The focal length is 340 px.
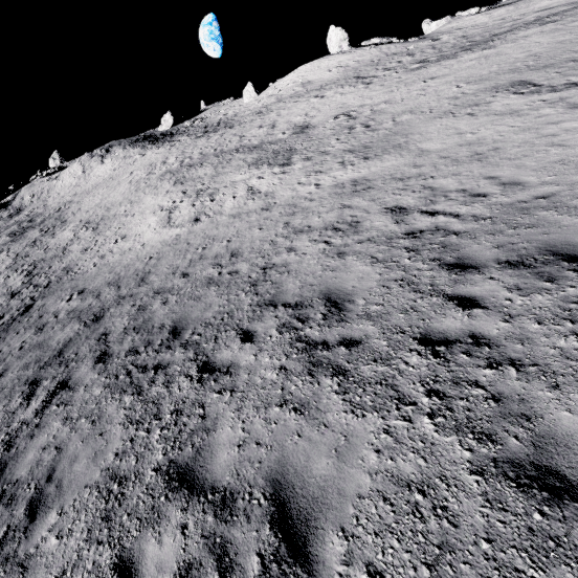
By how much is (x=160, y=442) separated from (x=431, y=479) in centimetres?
395

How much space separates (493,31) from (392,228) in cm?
2884

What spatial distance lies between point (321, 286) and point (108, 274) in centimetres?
1170

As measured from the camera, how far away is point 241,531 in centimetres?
358

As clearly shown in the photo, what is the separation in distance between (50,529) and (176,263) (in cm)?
976

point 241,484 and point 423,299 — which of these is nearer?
point 241,484

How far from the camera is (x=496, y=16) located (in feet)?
111

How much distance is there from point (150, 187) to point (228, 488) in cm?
2959

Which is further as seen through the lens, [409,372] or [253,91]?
[253,91]

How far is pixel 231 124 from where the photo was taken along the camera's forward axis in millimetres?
40526

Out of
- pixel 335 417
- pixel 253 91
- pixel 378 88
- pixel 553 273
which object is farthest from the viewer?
pixel 253 91

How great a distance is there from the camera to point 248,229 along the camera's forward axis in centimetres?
1340

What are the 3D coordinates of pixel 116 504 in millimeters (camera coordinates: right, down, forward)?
(-2315, 2901, 4509)

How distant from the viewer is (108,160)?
48.9 m

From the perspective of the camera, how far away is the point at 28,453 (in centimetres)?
615

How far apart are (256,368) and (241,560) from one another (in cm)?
292

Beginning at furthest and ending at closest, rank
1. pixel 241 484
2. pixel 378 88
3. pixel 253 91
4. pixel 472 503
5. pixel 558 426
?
pixel 253 91
pixel 378 88
pixel 241 484
pixel 558 426
pixel 472 503

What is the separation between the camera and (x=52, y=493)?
509 centimetres

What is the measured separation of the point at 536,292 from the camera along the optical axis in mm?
4996

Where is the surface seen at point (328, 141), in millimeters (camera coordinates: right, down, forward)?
(2280, -8431, 19341)

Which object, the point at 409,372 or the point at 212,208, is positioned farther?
the point at 212,208

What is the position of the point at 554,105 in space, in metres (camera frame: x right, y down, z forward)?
(9.26, -6.39, 11.60)

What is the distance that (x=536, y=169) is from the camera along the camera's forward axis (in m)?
8.57
